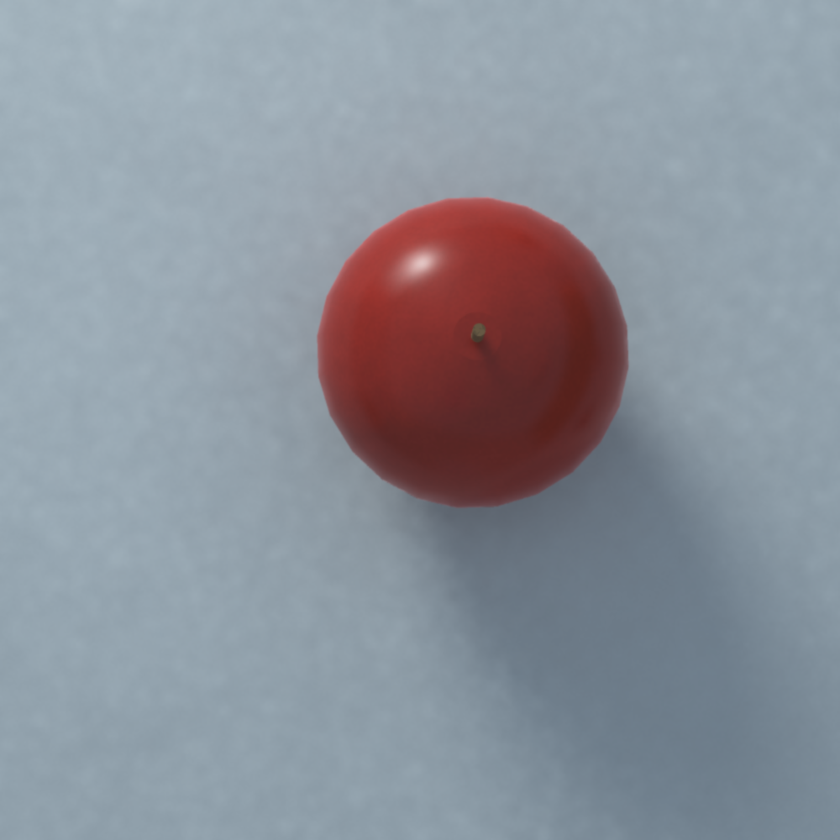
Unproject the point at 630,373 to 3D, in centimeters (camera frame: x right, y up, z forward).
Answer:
(5.0, 1.1, 41.1)

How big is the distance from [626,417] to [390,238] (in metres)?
0.08

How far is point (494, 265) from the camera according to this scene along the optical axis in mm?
352

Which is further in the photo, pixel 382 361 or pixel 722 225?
pixel 722 225

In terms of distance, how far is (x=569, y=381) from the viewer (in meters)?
0.35

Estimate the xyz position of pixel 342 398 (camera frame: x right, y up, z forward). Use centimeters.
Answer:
(-1.6, 0.4, 36.3)

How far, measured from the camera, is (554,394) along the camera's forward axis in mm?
352

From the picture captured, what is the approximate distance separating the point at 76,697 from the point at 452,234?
0.14 metres

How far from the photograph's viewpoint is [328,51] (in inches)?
16.37

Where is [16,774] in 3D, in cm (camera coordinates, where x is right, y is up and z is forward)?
(-9.4, -8.2, 40.3)

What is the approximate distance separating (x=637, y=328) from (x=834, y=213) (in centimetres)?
5.4

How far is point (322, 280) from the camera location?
0.41 metres

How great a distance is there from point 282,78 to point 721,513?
14.6 cm

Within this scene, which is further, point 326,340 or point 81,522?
point 81,522

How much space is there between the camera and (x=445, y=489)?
364mm

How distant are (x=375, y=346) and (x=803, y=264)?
11.8cm

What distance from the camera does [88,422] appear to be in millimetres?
409

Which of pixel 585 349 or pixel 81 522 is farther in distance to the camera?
pixel 81 522

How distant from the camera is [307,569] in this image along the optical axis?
1.335 feet

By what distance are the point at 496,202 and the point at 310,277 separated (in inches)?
2.43

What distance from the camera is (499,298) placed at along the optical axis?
0.35 m
